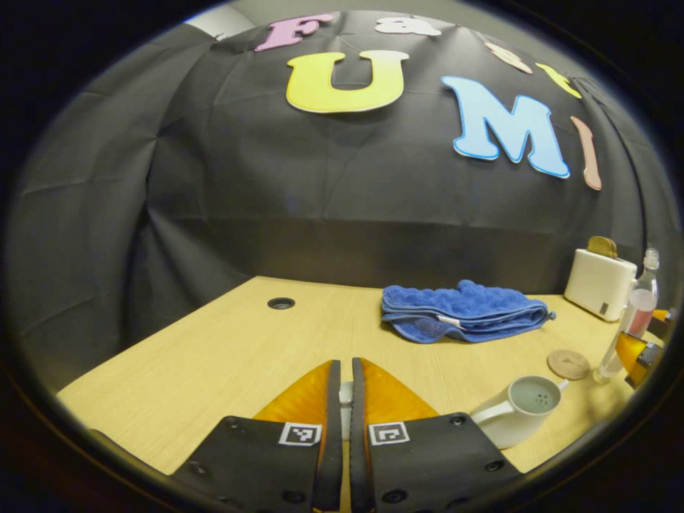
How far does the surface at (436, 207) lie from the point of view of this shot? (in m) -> The camera is 0.482 metres from the surface at (436, 207).
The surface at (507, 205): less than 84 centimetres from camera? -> Yes
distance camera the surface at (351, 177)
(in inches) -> 19.6 inches.
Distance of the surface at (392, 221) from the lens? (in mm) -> Roughly 506 millimetres.
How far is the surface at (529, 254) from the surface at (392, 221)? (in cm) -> About 39.2 centimetres.
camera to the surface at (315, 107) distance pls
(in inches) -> It's roughly 17.8 inches from the lens.
